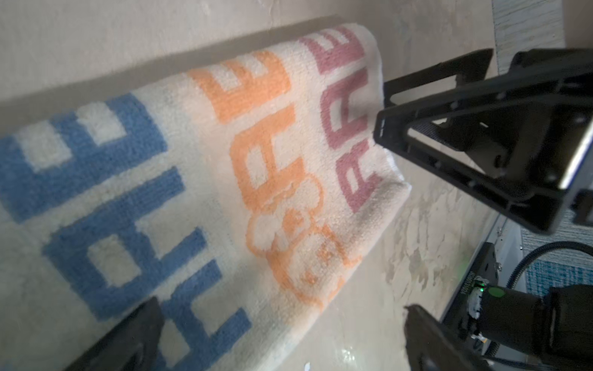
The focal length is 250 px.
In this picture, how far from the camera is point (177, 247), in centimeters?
9.4
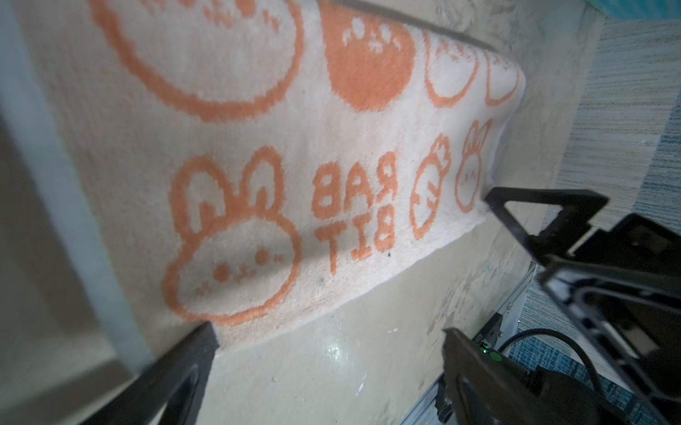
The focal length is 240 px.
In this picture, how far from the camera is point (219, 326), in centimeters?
9.3
